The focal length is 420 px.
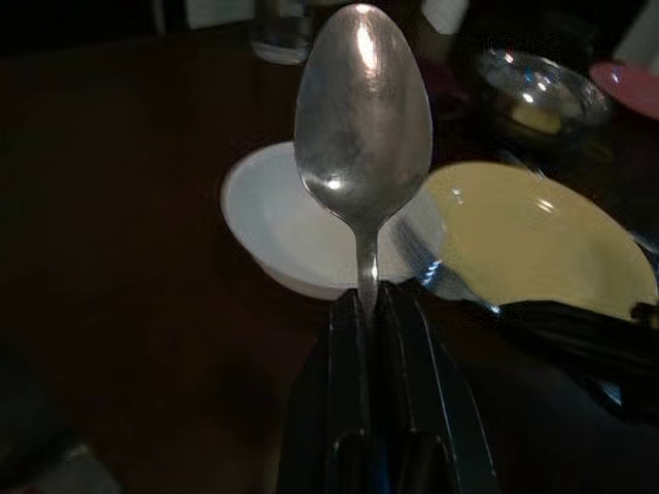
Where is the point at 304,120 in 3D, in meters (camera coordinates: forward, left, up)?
(0.126, 0.010, 0.038)

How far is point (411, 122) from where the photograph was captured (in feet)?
0.390

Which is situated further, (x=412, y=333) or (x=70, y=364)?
(x=70, y=364)

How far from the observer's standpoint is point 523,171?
42.9 cm

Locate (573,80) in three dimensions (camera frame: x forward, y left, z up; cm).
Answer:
(51.5, -29.1, 20.4)

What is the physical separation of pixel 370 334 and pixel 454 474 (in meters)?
0.040

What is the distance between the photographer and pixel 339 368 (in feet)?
0.247

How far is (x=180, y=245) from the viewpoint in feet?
0.992

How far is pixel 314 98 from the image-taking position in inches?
4.84

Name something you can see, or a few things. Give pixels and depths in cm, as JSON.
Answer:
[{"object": "spoon", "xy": [362, 125], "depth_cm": 11.5}]

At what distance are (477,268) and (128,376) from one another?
259mm

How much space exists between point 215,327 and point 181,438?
6.8cm

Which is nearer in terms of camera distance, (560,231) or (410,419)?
(410,419)

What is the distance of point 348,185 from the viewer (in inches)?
4.66

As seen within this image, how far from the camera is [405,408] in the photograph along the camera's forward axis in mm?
68

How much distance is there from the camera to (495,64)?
51.9 centimetres

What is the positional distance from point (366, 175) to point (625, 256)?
35.4 centimetres

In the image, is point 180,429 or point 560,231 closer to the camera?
point 180,429
